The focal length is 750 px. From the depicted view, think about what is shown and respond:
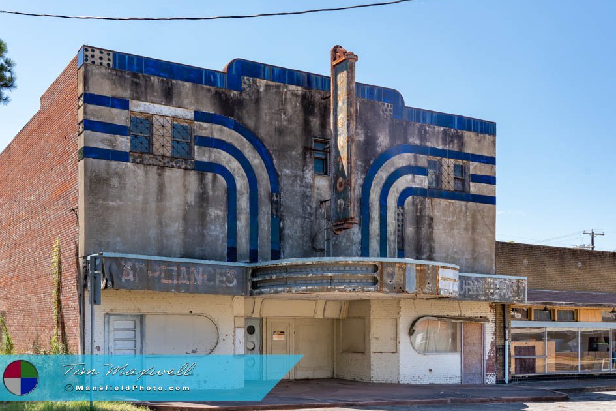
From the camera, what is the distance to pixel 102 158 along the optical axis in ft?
63.6

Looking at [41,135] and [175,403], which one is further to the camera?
[41,135]

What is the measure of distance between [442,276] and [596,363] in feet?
36.6

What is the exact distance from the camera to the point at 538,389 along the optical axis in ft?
75.5

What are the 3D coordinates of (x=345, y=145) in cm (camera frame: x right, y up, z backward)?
(105, 169, -2123)

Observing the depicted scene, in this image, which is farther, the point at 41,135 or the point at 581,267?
the point at 581,267

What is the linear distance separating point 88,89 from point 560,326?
59.6 feet

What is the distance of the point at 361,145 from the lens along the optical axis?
23.8 m

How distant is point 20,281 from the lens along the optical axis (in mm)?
24403

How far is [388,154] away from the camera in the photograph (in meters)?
24.2

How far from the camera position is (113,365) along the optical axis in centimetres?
1897

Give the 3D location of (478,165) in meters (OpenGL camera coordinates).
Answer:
(5.93, 1.39, -26.05)

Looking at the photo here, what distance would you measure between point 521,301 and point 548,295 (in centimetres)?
260

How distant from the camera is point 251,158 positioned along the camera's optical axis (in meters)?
21.7

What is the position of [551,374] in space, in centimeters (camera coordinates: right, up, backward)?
(868, -602, -2676)

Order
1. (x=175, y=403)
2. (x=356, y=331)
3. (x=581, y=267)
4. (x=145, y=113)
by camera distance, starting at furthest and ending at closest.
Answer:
(x=581, y=267) → (x=356, y=331) → (x=145, y=113) → (x=175, y=403)

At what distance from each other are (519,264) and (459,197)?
13.3 ft

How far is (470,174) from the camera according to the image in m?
25.8

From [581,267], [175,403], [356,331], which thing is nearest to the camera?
[175,403]

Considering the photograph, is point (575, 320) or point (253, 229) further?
point (575, 320)

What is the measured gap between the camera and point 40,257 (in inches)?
893

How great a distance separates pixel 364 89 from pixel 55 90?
9.45 metres

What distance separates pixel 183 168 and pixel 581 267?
16704 millimetres
